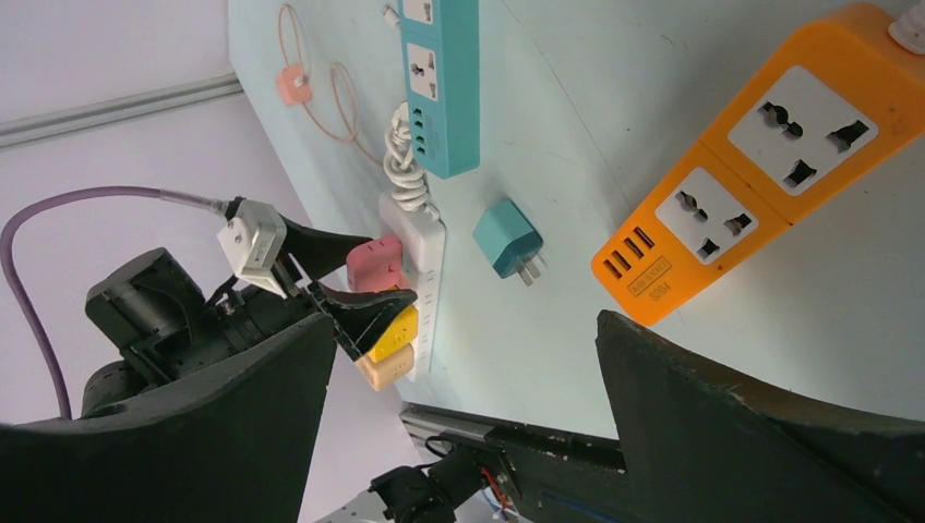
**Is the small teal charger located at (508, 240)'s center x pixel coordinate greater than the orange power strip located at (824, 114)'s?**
No.

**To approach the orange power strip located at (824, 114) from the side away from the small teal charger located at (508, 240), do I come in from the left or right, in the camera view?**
Right.

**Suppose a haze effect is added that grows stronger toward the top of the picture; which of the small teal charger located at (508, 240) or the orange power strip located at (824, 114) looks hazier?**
The orange power strip.

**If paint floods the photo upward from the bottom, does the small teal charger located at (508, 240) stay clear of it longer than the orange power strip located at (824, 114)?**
No.

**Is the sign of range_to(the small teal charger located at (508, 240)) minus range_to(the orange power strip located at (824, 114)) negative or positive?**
Positive.

